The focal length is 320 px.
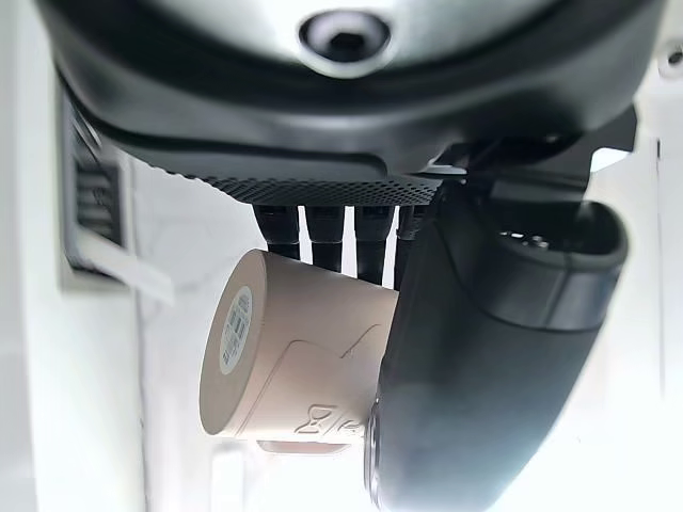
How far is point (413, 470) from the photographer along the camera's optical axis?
0.08 metres

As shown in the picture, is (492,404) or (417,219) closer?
(492,404)

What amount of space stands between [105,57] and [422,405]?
8.6 cm

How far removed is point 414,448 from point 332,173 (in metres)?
0.07

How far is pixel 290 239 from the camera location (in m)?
0.15

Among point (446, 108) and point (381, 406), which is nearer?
point (446, 108)

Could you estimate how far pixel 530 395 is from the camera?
0.07 m

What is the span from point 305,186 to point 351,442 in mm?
85

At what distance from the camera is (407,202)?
0.327 ft

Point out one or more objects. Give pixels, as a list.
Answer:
- mug [295,357]

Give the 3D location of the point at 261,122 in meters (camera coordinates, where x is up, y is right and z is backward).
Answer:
(0.024, -0.016, -0.054)

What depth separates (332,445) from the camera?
11.8 centimetres

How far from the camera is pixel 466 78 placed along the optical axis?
45mm

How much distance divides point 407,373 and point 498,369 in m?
0.02

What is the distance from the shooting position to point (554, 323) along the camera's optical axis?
0.06m

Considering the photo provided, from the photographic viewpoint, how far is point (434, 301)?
0.07 m

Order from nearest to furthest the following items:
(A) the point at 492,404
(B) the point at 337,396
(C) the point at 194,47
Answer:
1. (C) the point at 194,47
2. (A) the point at 492,404
3. (B) the point at 337,396

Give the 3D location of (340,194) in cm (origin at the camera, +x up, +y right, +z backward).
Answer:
(2.1, -0.5, -9.0)
